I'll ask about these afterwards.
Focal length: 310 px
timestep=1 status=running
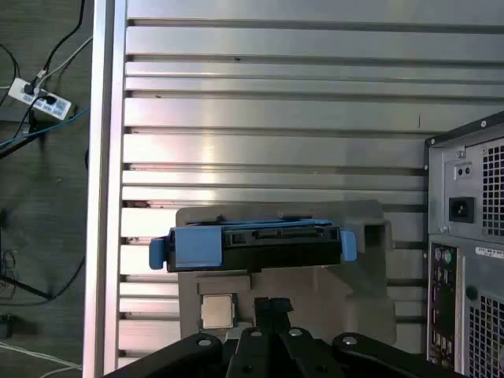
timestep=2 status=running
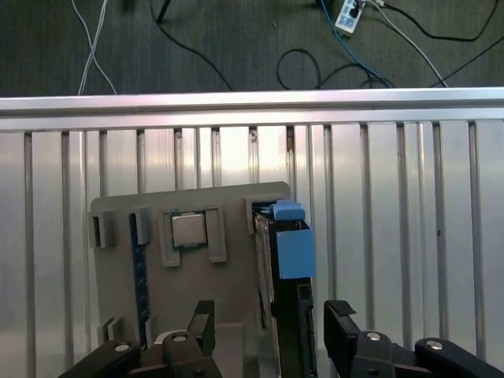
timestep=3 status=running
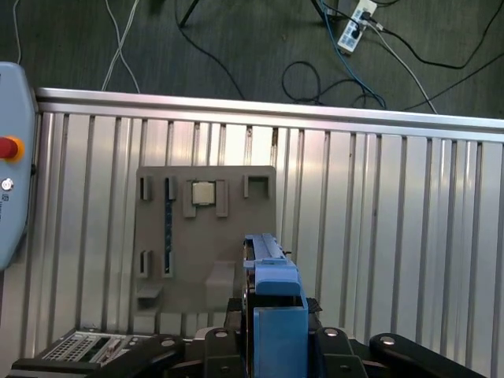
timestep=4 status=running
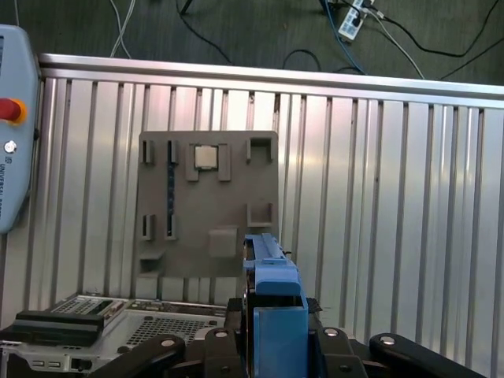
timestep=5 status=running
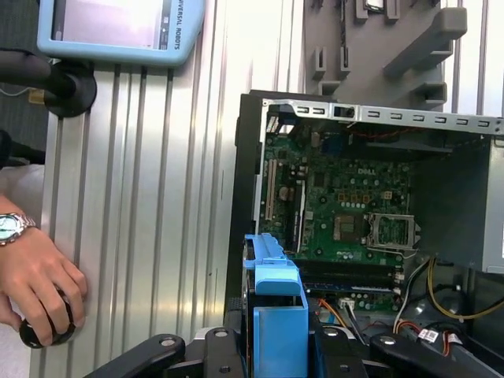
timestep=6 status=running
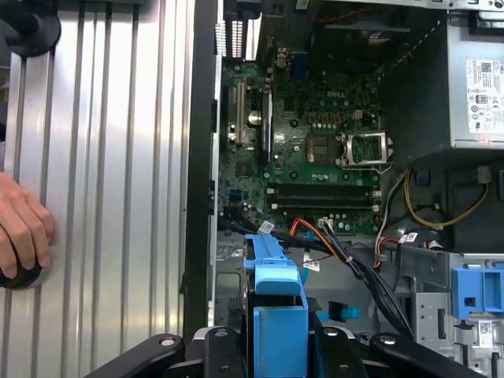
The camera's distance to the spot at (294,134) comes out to 0.45 m.
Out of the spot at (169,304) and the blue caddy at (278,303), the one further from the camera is the spot at (169,304).
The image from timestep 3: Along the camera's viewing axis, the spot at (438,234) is 0.48 m out.
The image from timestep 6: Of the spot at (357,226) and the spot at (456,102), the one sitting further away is the spot at (357,226).
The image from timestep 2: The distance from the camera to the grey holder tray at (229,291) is 0.32 m.
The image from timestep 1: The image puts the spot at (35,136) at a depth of 1.16 m.
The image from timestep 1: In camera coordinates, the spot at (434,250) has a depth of 0.32 m.
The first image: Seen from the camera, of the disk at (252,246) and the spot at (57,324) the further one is the spot at (57,324).
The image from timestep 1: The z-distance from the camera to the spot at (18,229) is 1.16 m.
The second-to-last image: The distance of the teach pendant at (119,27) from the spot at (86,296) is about 0.40 m.
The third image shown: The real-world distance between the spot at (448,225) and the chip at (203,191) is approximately 0.38 m.
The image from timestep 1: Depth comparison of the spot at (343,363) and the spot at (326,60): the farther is the spot at (326,60).
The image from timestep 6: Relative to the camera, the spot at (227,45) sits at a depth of 0.41 m.
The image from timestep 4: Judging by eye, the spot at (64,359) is 0.29 m from the camera.
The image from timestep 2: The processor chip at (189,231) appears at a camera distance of 0.31 m.
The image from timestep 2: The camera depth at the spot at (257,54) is 1.18 m.
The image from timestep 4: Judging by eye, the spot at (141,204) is 0.46 m from the camera.
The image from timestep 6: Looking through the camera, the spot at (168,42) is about 0.47 m away.
